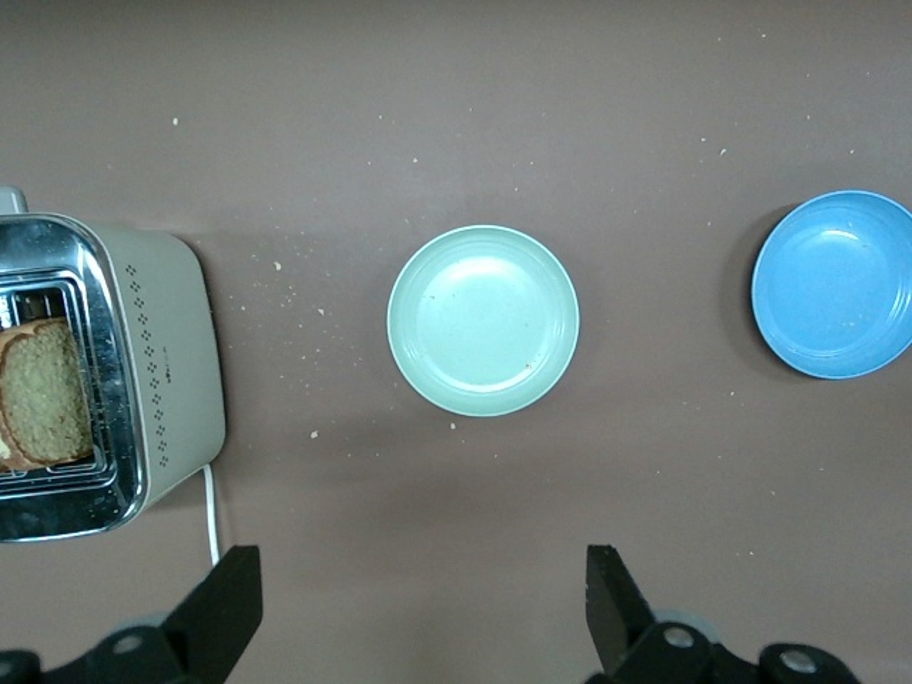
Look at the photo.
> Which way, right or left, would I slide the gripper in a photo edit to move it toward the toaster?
left
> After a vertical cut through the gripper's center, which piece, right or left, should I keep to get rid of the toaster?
right
